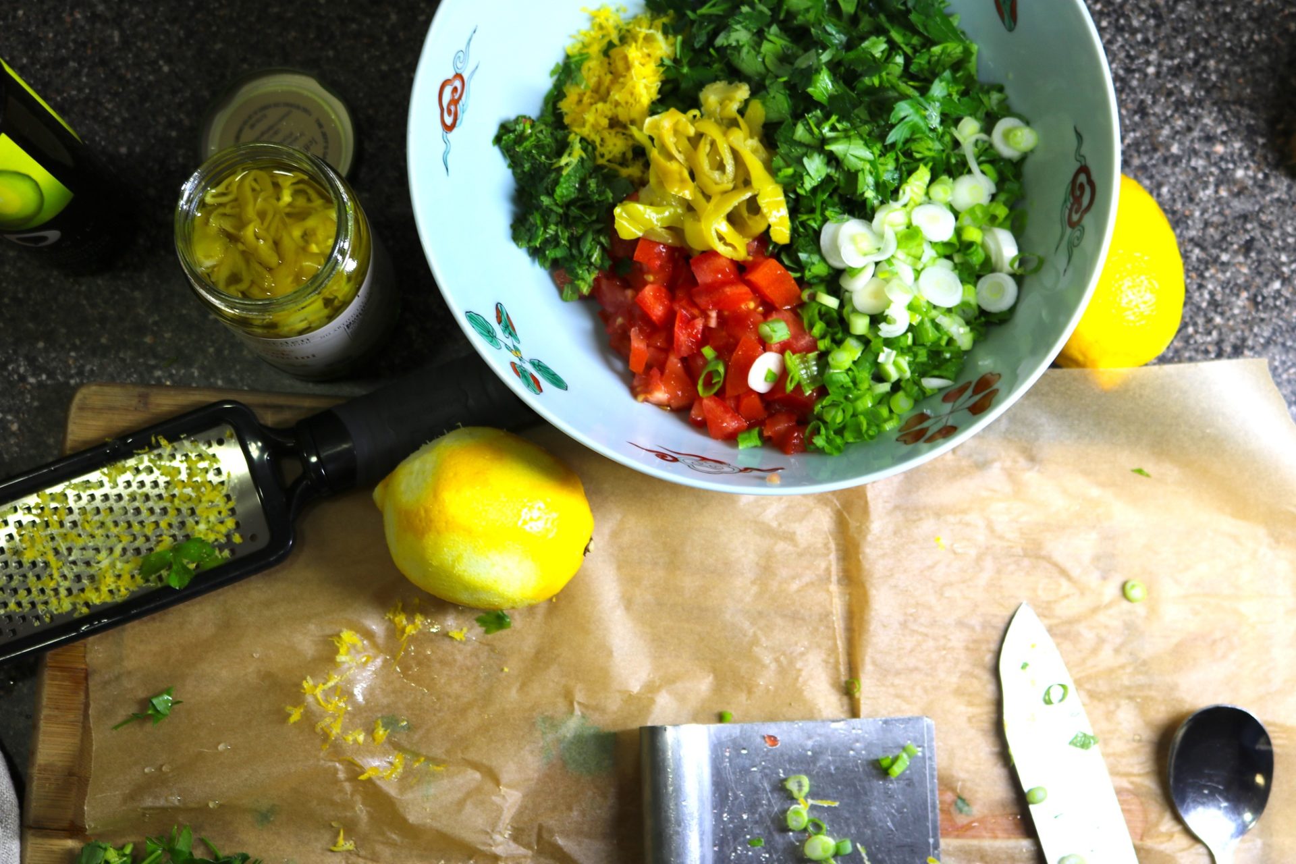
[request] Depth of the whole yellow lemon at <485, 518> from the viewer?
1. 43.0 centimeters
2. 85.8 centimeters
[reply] 1.
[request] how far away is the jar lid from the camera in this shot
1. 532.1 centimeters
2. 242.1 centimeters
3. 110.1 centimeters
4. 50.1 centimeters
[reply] 4.
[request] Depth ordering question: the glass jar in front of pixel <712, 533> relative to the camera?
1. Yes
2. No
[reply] 1.
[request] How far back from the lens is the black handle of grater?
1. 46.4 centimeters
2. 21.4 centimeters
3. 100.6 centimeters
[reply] 1.
